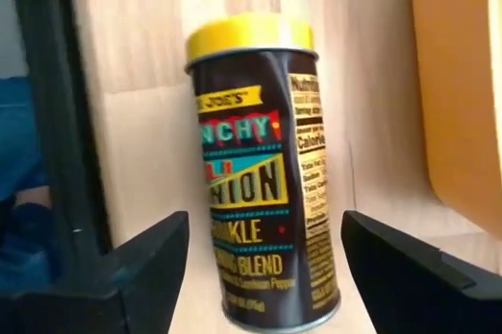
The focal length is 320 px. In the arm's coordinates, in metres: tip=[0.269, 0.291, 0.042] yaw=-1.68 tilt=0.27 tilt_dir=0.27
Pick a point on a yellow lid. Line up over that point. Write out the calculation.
Yellow lid: pixel (251, 30)
Going straight down, the gripper lands at: (270, 225)
Gap right in the picture ≈ -0.006 m
Gap up in the picture ≈ 0.064 m
Picture right, in the arm's axes = (cos(yaw), sin(yaw)) = (cos(-1.68), sin(-1.68)) = (-0.109, -0.994)
Picture up, in the arm's axes = (-sin(yaw), cos(yaw)) = (0.994, -0.109)
Move = gap right * picture right + gap up * picture up = -0.006 * (-0.109, -0.994) + 0.064 * (0.994, -0.109) = (0.064, -0.001) m
New position = tip + move = (0.269, 0.291) + (0.064, -0.001) = (0.333, 0.290) m
Length of the move = sqrt(0.064^2 + (-0.001)^2) = 0.064 m
Lined up already (within 0.02 m)? 0.064 >= 0.02, so no
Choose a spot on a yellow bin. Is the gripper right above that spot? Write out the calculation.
Yellow bin: pixel (482, 37)
Going straight down, the gripper lands at: (270, 225)
Gap right in the picture ≈ 0.060 m
Gap up in the picture ≈ 0.059 m
Picture right, in the arm's axes = (cos(yaw), sin(yaw)) = (cos(-1.68), sin(-1.68)) = (-0.109, -0.994)
Picture up, in the arm's axes = (-sin(yaw), cos(yaw)) = (0.994, -0.109)
Move = gap right * picture right + gap up * picture up = 0.060 * (-0.109, -0.994) + 0.059 * (0.994, -0.109) = (0.052, -0.066) m
New position = tip + move = (0.269, 0.291) + (0.052, -0.066) = (0.321, 0.225) m
Length of the move = sqrt(0.052^2 + (-0.066)^2) = 0.084 m
Lined up (within 0.02 m)? 0.084 >= 0.02, so no
